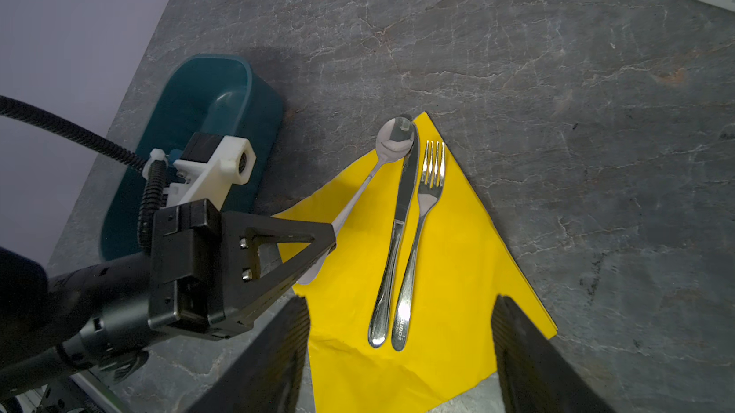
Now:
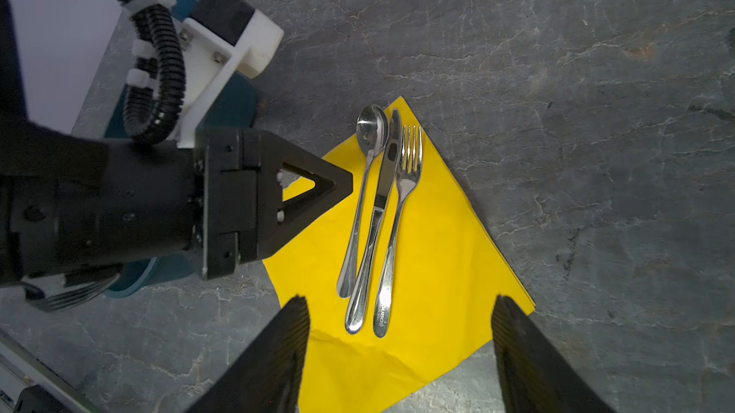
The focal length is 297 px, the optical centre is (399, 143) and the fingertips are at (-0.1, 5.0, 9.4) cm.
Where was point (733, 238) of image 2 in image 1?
out of view
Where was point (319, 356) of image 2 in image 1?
[337, 366]
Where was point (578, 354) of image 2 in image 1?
[602, 383]
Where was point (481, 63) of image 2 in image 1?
[506, 82]
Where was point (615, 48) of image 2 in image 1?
[643, 72]
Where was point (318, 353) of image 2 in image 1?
[336, 362]
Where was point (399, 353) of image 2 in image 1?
[416, 368]
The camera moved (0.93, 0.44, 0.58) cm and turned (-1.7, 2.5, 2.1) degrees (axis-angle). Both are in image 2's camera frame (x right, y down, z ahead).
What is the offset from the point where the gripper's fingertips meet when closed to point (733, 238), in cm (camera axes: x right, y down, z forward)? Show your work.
Match in image 1: out of view, so can't triangulate
Depth ≈ 18.6 cm
Right of the camera ≈ 20.9 cm
Down from the camera ≈ 5.6 cm
From the fingertips = (right, down, depth) - fingertips = (20.9, 5.6, 18.6) - (-0.1, 5.0, 9.4) = (21.0, 0.6, 9.2) cm
If I closed now, would that point be between the fingertips? no
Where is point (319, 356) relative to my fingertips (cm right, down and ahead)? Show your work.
Match in image 1: (337, 366)
Lens distortion: small, but non-square pixels can throw off triangulation
Depth ≈ 24.9 cm
Right of the camera ≈ -6.7 cm
Down from the camera ≈ 16.8 cm
From the fingertips = (right, down, depth) - fingertips = (-6.7, 16.8, 24.9) - (-0.1, 5.0, 9.4) = (-6.6, 11.8, 15.5) cm
If I closed now, would that point be between the fingertips? no
